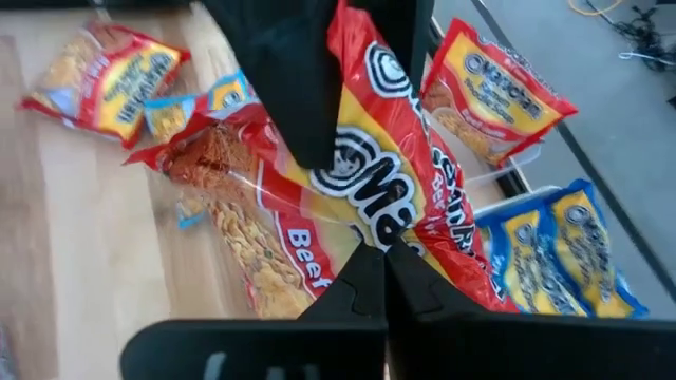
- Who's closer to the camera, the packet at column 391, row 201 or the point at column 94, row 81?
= packet at column 391, row 201
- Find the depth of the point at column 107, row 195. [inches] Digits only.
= 13.1
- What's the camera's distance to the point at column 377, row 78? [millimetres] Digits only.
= 88
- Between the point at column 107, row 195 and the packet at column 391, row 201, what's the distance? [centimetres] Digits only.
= 34.2
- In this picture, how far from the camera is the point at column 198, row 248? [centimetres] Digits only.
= 33.4
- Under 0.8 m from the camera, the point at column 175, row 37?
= yes
